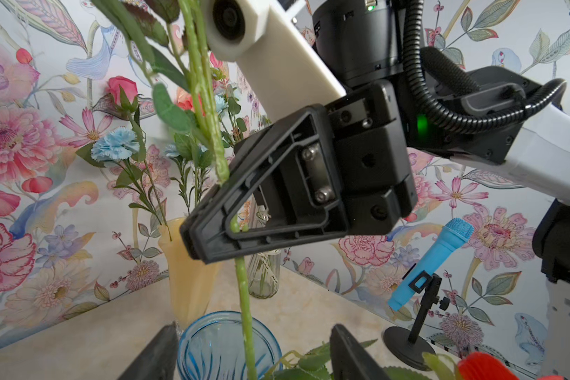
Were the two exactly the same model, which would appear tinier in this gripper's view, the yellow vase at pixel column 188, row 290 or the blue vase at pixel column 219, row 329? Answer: the yellow vase
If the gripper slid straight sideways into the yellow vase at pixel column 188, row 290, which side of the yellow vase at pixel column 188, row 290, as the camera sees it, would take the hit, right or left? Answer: right
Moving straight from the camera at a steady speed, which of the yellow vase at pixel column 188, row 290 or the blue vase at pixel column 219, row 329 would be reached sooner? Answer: the blue vase
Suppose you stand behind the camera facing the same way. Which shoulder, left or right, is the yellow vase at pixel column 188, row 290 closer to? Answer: left
